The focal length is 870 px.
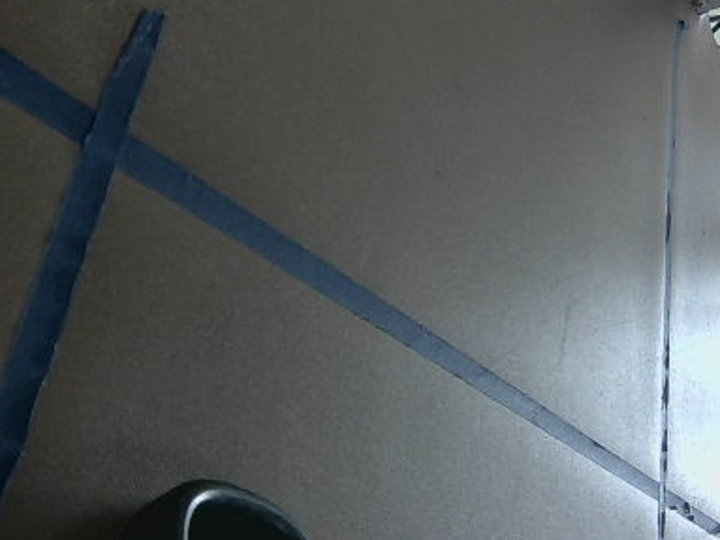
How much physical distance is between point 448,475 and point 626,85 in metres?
0.301

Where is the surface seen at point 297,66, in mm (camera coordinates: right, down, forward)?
(-19, -62, 270)

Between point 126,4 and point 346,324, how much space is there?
0.112 meters

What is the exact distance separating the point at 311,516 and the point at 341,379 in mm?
42

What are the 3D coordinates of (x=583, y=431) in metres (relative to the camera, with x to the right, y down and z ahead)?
(0.107, 0.077, 0.411)

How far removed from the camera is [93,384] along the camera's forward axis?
0.200 metres

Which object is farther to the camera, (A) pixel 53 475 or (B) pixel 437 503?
(B) pixel 437 503

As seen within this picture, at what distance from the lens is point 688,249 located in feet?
1.915

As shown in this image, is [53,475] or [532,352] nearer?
[53,475]

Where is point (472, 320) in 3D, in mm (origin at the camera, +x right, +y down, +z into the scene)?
(44, 20, 338)

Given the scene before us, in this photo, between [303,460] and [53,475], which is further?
[303,460]

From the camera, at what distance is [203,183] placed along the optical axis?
233 mm

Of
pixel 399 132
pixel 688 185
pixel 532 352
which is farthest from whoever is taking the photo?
pixel 688 185

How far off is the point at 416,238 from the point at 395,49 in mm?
68

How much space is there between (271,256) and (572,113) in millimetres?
244

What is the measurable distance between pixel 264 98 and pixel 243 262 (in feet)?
0.162

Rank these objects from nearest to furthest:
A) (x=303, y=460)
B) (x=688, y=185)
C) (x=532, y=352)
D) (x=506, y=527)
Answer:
(x=303, y=460) < (x=506, y=527) < (x=532, y=352) < (x=688, y=185)

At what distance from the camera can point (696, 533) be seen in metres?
0.533

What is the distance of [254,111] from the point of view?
0.828ft

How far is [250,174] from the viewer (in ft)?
0.814

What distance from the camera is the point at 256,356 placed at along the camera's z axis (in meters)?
0.242

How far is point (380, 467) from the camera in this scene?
28.1 centimetres

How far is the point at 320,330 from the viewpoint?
0.868 feet
